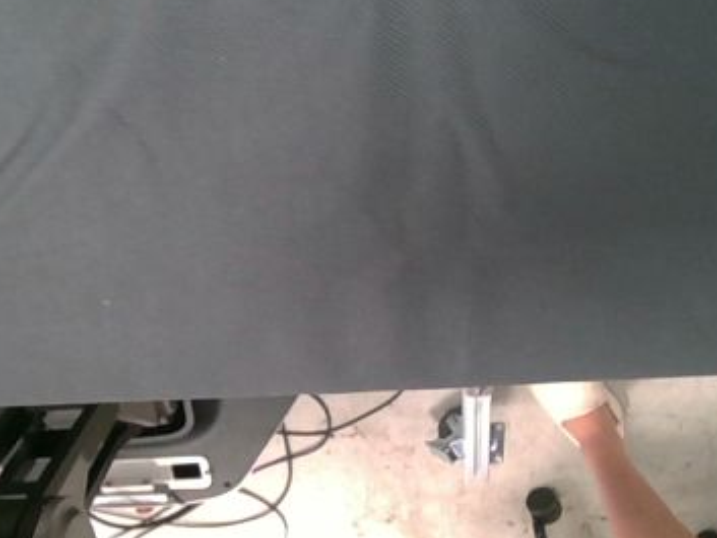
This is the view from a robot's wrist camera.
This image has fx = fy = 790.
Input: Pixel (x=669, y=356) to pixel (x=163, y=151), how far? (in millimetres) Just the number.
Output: 162
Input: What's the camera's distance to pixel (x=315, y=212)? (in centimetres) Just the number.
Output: 21.5
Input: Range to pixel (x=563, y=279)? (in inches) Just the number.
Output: 9.1
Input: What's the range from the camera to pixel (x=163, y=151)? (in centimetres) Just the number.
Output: 20.4
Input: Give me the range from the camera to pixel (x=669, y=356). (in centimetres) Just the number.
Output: 24.5
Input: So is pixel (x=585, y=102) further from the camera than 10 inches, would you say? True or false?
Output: False
